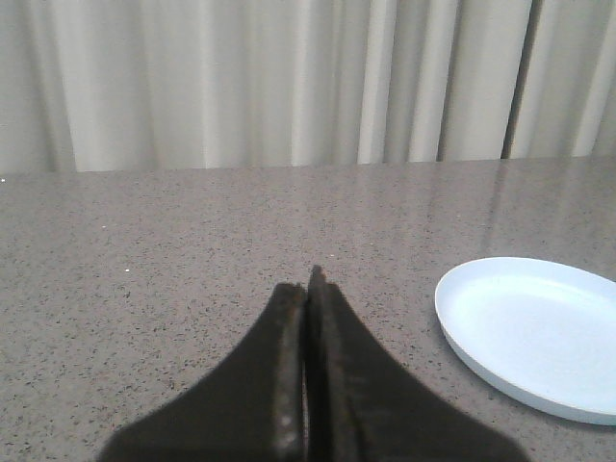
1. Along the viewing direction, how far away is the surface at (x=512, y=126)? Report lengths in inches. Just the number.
31.3
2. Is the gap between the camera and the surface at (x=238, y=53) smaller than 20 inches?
Nope.
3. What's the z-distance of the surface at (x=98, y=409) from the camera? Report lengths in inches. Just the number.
11.9
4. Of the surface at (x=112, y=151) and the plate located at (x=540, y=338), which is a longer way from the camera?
surface at (x=112, y=151)
